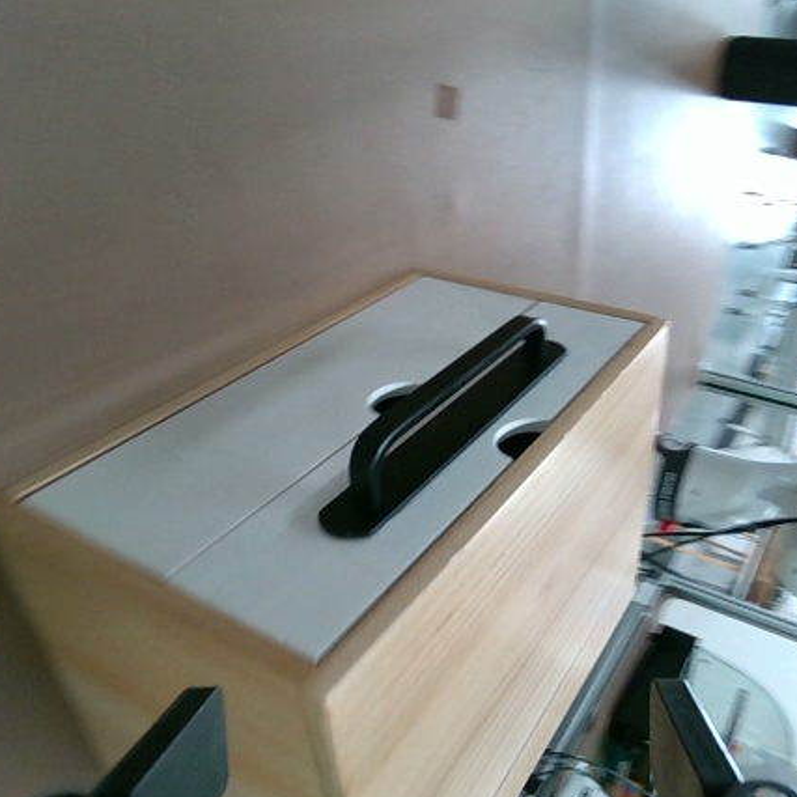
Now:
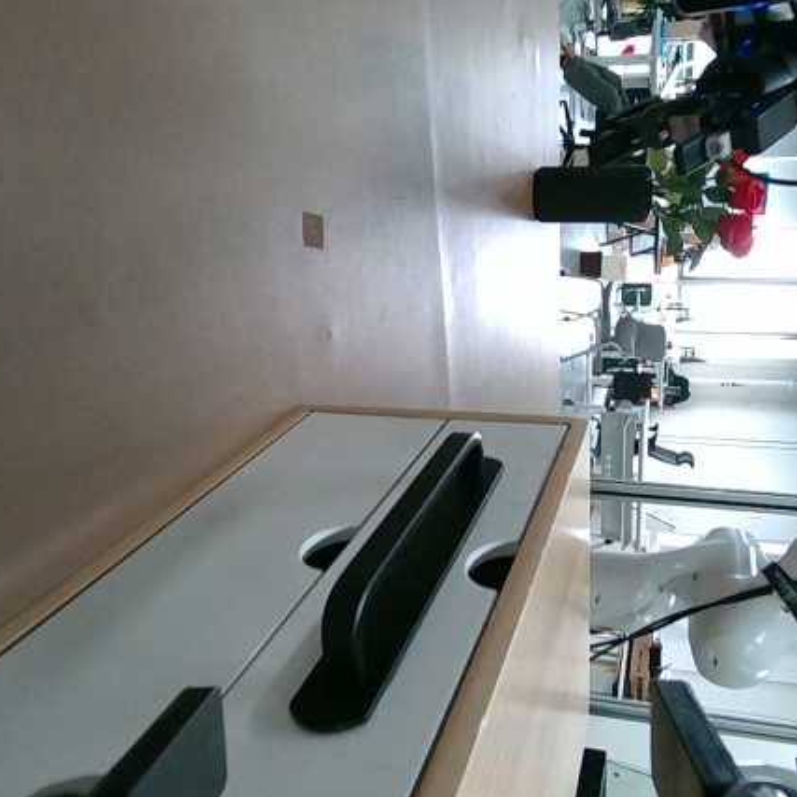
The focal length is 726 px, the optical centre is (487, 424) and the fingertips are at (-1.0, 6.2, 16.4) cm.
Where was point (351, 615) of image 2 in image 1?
[372, 455]
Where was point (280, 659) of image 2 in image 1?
[326, 478]
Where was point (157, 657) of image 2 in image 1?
[240, 459]
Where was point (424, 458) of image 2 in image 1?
[487, 334]
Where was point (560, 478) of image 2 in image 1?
[613, 372]
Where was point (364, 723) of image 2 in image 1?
[369, 537]
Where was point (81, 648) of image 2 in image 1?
[192, 441]
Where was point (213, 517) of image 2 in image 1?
[313, 357]
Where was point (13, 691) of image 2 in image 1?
[143, 463]
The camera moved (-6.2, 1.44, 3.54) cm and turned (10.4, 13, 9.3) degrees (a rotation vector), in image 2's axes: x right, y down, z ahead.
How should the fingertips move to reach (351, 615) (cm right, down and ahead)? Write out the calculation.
Match in image 1: (372, 455)
Lens distortion: small
Corrected for the turn = (372, 455) rotated by (-10.4, -13, -9.3) degrees = (207, 630)
Disparity in x = 207 - 351 = -144 px
Pixels from centre = 207 - 487 = -280 px
Depth = (focal length × move right - pixels from centre × move ahead) / disparity = (726 × (-6.2) - (-280) × 3.54) / (-144) = (-4501.2 - (-991.2)) / (-144) = -3510 / (-144) = 24.4 cm
Right of the camera = (x - centre x) × depth / focal length = (351 - 487) × 24.4 / 726 = -4.6 cm
Down from the camera = (y - centre y) × depth / focal length = (615 - 424) × 24.4 / 726 = 6.4 cm
From the fingertips = (right, down, depth) - fingertips = (-4.6, 6.4, 24.4) - (-1.0, 6.2, 16.4) = (-3.6, 0.2, 8.0) cm
Is that point where the fingertips would close? no
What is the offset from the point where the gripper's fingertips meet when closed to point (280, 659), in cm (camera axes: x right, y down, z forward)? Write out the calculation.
Match in image 1: (326, 478)
Lens distortion: small
Corrected for the turn = (326, 478) rotated by (-10.4, -13, -9.3) degrees = (156, 667)
Disparity in x = 156 - 280 = -124 px
Pixels from centre = 156 - 487 = -331 px
Depth = (focal length × move right - pixels from centre × move ahead) / disparity = (726 × (-6.2) - (-331) × 3.54) / (-124) = (-4501.2 - (-1171.74)) / (-124) = -3329.46 / (-124) = 26.9 cm
Right of the camera = (x - centre x) × depth / focal length = (280 - 487) × 26.9 / 726 = -7.7 cm
Down from the camera = (y - centre y) × depth / focal length = (659 - 424) × 26.9 / 726 = 8.7 cm
From the fingertips = (right, down, depth) - fingertips = (-7.7, 8.7, 26.9) - (-1.0, 6.2, 16.4) = (-6.7, 2.5, 10.5) cm
Is that point where the fingertips would close? no
